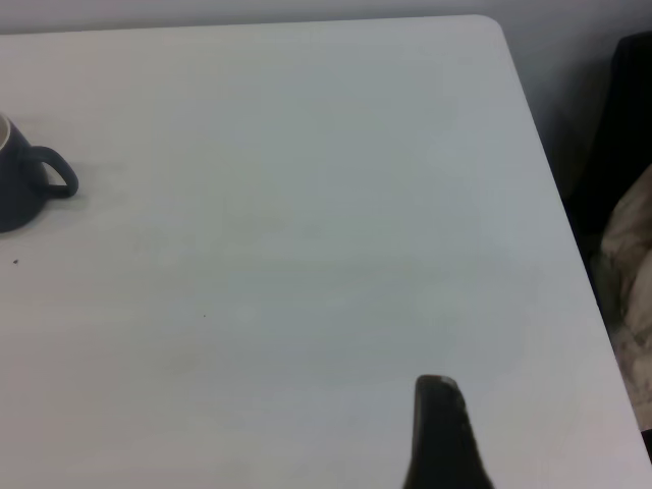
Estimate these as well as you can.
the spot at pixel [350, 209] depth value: 23.6 in
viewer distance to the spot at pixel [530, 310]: 21.1 in
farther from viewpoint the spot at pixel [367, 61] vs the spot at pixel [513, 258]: the spot at pixel [367, 61]
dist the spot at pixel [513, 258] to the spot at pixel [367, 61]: 11.6 in
